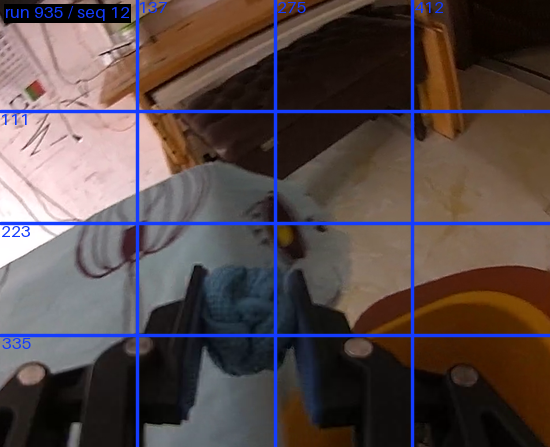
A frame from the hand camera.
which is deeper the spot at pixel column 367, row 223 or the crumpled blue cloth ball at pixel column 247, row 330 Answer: The spot at pixel column 367, row 223
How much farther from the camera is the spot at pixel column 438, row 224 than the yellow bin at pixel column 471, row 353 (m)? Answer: Around 0.778 m
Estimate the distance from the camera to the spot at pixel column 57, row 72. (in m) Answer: Around 1.170 m
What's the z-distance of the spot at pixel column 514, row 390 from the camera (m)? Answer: Around 0.257 m
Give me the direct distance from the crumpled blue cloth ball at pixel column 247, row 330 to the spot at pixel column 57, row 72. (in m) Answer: Around 1.532 m
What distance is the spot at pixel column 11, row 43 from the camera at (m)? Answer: Around 1.010 m
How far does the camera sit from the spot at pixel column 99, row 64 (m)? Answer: Around 1.213 m
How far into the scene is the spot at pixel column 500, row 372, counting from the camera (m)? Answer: Around 0.270 m
